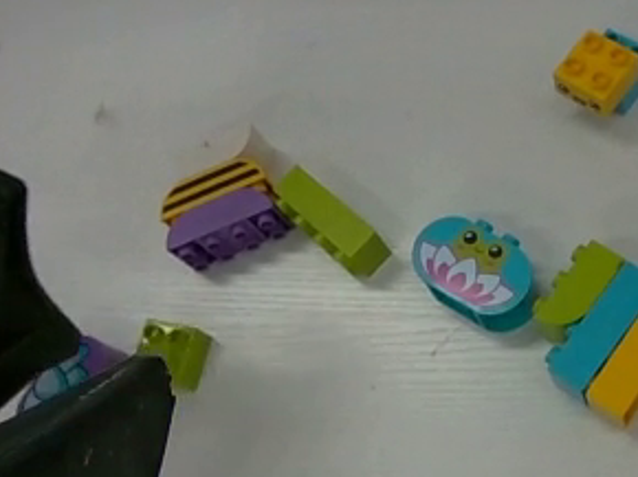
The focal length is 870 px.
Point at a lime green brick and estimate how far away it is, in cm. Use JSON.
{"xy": [350, 240], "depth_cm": 44.1}
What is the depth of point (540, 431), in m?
0.412
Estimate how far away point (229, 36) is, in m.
0.544
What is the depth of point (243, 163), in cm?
47.0
